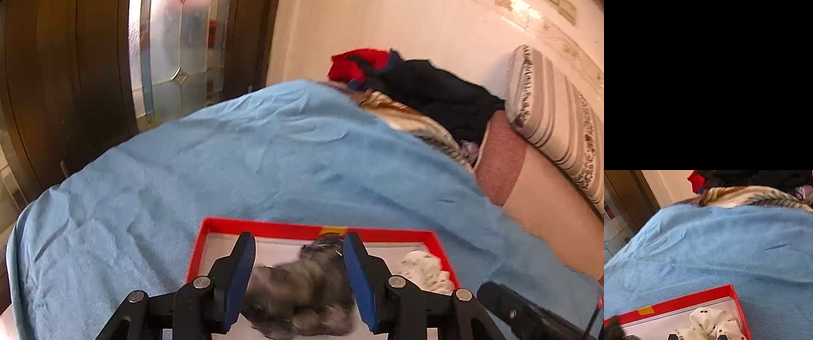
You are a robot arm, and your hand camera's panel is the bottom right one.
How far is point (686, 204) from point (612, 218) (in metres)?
0.516

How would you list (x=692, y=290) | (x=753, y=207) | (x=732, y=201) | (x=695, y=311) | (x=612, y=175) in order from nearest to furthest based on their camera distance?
(x=695, y=311), (x=692, y=290), (x=753, y=207), (x=732, y=201), (x=612, y=175)

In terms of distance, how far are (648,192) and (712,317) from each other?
38.08 inches

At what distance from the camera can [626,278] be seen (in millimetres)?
381

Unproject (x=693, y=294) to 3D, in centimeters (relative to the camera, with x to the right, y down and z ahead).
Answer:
(-2.1, 5.5, 23.7)

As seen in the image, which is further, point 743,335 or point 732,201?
point 732,201

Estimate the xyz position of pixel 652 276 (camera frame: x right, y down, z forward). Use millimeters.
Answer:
(-118, 44, 351)

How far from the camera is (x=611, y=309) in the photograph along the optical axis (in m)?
0.306

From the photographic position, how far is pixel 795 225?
35.1cm

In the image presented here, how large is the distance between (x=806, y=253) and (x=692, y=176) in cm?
63.7

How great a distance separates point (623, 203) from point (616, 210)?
52 mm

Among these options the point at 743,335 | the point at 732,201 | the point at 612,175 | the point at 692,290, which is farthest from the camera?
the point at 612,175

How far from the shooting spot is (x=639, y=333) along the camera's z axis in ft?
0.755

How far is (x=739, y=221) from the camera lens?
40.0 centimetres

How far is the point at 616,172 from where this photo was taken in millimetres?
776

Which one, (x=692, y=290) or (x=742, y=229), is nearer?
(x=692, y=290)

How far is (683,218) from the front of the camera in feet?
1.606

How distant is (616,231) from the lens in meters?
0.837

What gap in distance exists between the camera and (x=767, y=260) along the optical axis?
29.3 cm

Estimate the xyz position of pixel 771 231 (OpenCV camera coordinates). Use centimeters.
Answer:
(13.3, -5.5, 35.3)

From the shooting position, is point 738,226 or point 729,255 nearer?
point 729,255

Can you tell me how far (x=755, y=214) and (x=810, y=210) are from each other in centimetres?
15.1

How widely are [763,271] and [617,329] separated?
0.753ft
